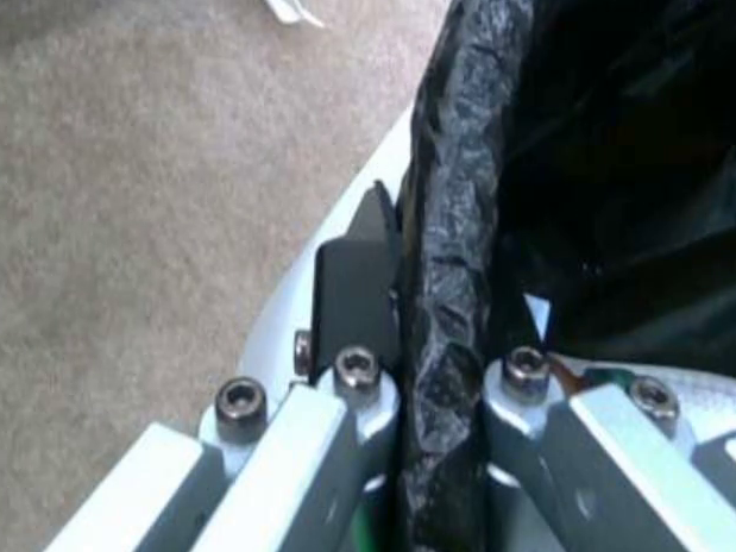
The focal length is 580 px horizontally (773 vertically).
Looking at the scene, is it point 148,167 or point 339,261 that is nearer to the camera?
point 339,261

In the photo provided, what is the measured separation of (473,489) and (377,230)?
0.161 feet

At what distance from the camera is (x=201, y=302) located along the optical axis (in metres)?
0.479

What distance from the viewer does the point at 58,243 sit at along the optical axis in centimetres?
43.8

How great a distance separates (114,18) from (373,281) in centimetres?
52.8

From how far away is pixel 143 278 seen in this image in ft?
1.518

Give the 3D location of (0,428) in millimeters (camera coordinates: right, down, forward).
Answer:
(-242, 75, 377)

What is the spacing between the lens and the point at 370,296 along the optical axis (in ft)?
0.359

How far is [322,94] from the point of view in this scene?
0.632 metres

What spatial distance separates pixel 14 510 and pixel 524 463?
38.1 centimetres

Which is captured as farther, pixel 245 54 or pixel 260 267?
pixel 245 54

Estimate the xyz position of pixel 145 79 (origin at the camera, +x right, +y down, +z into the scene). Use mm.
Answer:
(-210, -140, 533)

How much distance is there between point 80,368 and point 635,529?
16.47 inches

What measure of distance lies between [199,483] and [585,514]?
5.3 centimetres

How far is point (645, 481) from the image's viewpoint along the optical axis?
0.237 feet

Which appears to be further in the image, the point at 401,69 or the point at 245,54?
the point at 401,69

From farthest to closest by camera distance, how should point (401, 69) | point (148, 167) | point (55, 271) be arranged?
point (401, 69) > point (148, 167) > point (55, 271)

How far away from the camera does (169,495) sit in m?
0.074

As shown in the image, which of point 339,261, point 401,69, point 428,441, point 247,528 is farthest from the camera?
point 401,69

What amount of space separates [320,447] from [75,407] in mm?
385

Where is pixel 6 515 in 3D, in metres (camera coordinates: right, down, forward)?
(-0.228, 0.113, 0.362)

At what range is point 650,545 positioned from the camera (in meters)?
0.070

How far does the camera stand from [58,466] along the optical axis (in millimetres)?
386
